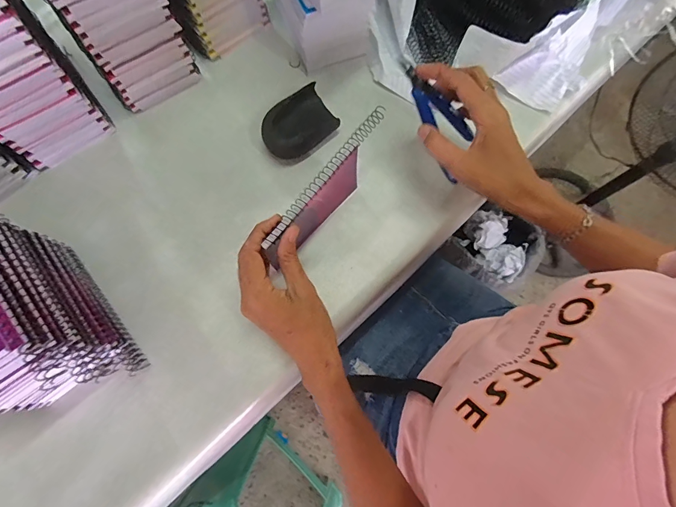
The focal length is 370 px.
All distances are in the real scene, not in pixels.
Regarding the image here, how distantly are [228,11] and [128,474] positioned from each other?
1.590ft

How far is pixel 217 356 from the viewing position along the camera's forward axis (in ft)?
1.192

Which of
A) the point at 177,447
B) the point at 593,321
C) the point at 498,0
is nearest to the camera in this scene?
the point at 593,321

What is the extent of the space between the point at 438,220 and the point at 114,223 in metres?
0.345

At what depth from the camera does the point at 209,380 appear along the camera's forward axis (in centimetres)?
35.8

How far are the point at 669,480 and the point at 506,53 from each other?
1.305ft

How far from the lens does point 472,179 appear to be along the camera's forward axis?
34.1cm

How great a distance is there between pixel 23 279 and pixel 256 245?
0.173m

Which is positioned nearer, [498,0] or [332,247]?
[332,247]

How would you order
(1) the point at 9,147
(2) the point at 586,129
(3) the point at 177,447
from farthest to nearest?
(2) the point at 586,129 → (1) the point at 9,147 → (3) the point at 177,447

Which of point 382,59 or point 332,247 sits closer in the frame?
point 332,247

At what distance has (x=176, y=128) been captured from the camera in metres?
0.431

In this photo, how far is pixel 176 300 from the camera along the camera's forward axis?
376 mm

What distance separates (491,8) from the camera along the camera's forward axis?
1.494ft

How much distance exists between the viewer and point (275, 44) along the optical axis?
46.9 cm

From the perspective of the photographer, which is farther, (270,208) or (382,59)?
(382,59)

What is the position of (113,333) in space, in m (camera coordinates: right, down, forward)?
(-0.207, 0.074, 0.342)

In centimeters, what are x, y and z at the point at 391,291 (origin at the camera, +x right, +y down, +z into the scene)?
(7.6, 5.4, 53.3)

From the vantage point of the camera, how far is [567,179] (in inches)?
50.50

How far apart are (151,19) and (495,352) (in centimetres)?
44.7

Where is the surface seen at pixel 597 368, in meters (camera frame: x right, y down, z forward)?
(0.156, 0.069, 0.223)

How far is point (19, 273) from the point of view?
0.280m

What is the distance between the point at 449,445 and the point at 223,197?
32.0 cm
